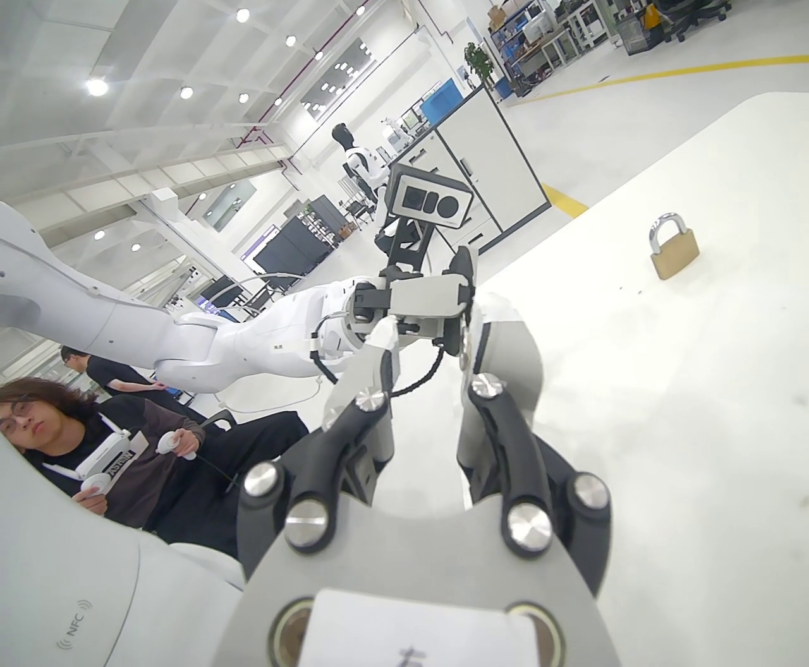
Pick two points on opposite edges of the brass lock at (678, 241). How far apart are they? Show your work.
True span ≈ 4.4 cm
Edge pixels: (652, 252), (693, 235)
Span in the image = √((693 − 652)² + (252 − 235)²) = 44 px
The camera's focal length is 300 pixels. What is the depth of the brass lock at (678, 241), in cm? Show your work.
Depth = focal length × true span ÷ span in the image = 300 × 4.4 ÷ 44 = 30.0 cm
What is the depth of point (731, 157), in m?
0.341
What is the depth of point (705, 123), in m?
1.539
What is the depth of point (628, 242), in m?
0.378
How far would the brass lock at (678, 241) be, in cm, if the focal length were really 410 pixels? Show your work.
Depth = focal length × true span ÷ span in the image = 410 × 4.4 ÷ 44 = 41.0 cm
